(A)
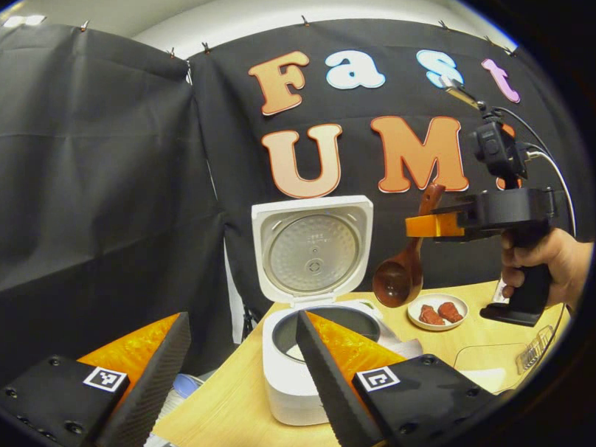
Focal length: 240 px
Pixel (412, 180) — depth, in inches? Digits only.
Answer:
30.5
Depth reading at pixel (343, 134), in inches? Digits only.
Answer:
32.6
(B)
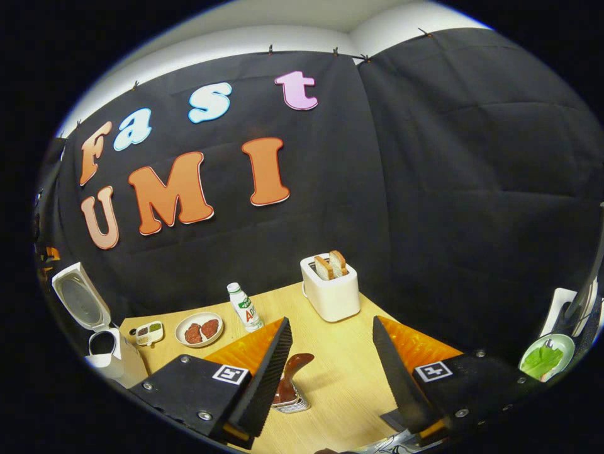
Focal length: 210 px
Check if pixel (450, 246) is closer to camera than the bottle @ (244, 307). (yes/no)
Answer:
no
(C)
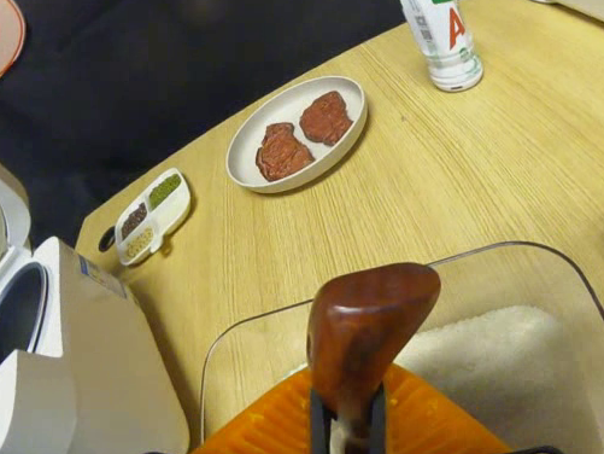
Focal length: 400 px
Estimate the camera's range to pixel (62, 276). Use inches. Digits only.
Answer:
11.8
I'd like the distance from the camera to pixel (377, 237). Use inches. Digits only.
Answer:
13.0
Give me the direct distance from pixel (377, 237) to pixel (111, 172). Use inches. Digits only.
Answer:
25.0
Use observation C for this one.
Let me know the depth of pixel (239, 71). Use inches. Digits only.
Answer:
24.9
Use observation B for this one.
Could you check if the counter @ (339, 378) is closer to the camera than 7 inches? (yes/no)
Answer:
no
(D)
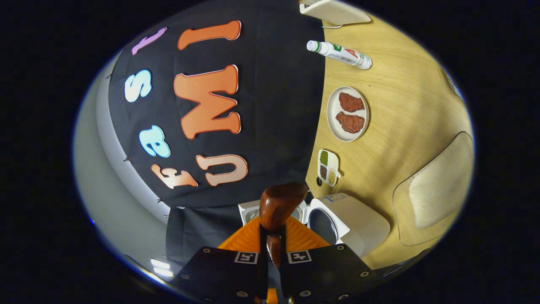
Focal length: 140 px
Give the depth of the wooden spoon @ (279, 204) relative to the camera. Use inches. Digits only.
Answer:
3.3
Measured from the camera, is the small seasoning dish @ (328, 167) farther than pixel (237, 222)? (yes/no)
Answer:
no
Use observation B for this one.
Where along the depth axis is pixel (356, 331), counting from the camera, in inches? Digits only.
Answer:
18.0
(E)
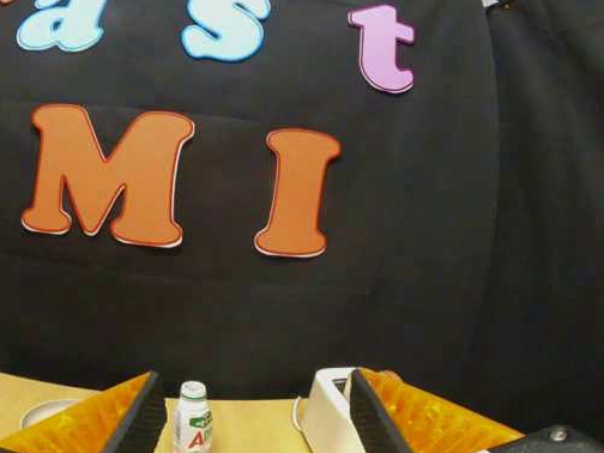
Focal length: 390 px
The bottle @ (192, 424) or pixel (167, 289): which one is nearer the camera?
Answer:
bottle @ (192, 424)
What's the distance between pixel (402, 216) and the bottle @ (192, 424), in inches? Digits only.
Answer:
26.4
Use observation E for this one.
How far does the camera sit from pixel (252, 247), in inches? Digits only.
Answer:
31.4
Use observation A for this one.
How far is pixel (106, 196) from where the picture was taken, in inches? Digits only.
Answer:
19.8
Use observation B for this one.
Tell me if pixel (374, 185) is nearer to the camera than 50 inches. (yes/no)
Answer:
yes
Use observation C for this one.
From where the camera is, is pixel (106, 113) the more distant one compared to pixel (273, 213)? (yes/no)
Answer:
yes
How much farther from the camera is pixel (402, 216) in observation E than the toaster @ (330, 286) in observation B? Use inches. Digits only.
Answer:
16.1
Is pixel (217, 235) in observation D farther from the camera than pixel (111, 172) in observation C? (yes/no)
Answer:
yes
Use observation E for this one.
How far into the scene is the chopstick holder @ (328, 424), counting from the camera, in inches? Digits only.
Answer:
21.1
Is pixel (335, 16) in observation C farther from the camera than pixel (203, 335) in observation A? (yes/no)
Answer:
no
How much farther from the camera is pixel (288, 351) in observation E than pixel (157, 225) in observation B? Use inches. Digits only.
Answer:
6.8
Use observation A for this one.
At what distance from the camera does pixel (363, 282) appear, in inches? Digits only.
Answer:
35.5
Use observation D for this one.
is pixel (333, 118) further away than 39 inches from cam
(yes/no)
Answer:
no
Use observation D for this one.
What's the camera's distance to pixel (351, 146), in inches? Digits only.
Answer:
16.4
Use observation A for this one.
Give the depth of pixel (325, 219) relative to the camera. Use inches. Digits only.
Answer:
17.7
